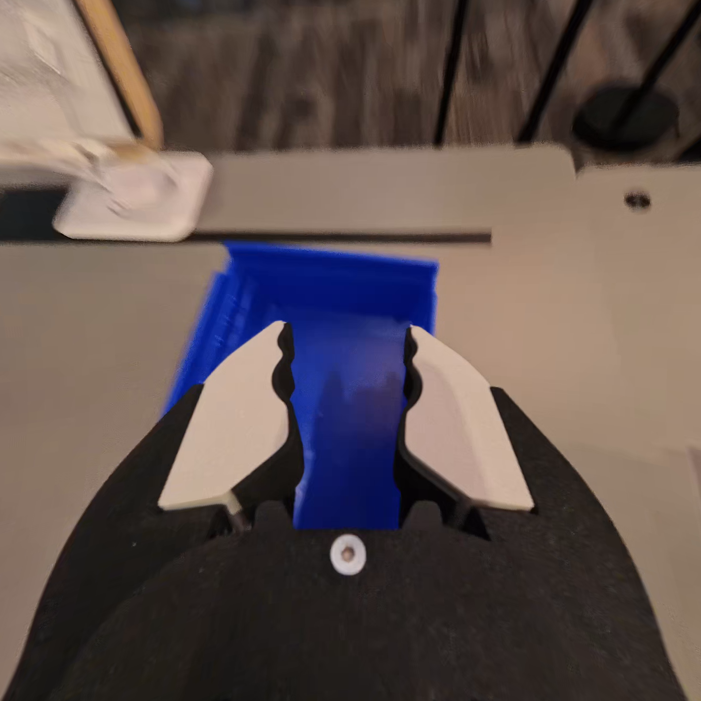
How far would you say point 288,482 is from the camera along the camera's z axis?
0.072 m

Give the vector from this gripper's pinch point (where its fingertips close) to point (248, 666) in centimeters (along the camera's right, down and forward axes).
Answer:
(-1.3, 5.1, -10.5)

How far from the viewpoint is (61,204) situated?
48.9 centimetres

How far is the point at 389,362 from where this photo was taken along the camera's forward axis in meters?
0.345

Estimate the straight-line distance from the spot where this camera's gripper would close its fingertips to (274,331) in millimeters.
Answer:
39

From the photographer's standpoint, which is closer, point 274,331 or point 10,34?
point 274,331

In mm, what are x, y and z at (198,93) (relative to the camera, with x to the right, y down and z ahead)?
(-919, -1555, 1781)

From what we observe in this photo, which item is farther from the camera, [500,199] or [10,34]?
[500,199]

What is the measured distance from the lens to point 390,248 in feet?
1.319

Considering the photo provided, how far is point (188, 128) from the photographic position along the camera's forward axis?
5.495 ft

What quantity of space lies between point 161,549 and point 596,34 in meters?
2.702

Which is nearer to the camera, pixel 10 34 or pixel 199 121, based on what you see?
pixel 10 34

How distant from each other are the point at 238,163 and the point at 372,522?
55.5 cm

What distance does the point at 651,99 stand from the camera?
4.233 feet

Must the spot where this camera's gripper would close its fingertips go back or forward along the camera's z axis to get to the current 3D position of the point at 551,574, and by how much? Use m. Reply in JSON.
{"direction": "back", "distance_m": 0.093}

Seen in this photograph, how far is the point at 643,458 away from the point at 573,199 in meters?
0.332

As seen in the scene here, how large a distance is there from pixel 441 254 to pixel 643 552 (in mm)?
365

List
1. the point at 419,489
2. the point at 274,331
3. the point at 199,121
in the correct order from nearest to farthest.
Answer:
the point at 419,489, the point at 274,331, the point at 199,121

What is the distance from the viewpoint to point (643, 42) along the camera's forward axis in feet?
5.045

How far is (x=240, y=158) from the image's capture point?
0.488 meters

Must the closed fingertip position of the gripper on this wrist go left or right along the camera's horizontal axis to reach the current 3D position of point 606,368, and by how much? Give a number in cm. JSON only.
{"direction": "right", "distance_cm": 28.1}

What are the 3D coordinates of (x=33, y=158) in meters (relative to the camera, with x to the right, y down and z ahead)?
(-0.340, -0.205, 0.315)

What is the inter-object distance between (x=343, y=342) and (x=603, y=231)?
0.402 metres

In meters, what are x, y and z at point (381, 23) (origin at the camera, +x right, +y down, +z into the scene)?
(0.195, -2.041, 1.836)

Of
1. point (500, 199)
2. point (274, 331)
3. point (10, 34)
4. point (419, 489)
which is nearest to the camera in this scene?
point (419, 489)

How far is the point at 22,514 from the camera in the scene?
1.066ft

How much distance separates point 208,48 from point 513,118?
2002 millimetres
